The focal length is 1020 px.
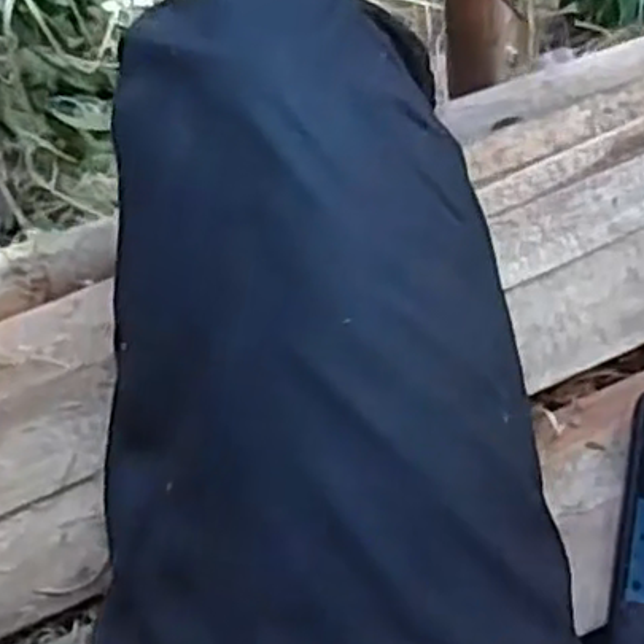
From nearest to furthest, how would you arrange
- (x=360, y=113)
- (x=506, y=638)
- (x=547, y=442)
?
(x=506, y=638) → (x=360, y=113) → (x=547, y=442)

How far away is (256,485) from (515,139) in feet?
0.997

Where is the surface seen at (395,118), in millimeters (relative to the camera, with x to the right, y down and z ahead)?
(31, -84, 423)

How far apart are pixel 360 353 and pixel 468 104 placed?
30.5 cm

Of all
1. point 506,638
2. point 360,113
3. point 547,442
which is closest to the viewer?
point 506,638

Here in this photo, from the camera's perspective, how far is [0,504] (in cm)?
48.5

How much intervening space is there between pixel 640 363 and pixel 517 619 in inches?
6.92

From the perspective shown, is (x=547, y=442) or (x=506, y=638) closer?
(x=506, y=638)

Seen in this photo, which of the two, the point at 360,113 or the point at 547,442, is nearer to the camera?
the point at 360,113

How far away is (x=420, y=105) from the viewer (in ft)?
1.459

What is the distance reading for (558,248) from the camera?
18.74 inches

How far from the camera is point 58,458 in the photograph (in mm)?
485

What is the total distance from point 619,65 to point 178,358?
372 millimetres

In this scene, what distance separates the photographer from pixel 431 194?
1.362 feet

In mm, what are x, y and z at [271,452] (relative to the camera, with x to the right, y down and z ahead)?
(-17, 47, 373)

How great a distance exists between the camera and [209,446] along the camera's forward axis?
15.43 inches

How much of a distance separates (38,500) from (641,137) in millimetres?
328

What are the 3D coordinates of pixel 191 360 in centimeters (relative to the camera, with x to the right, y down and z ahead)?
(-4.9, 1.5, 40.2)

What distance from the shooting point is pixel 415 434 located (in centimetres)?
37.3

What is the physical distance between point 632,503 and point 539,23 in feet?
2.992

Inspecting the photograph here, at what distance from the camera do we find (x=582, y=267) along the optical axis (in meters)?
0.475

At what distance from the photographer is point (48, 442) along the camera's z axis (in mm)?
486
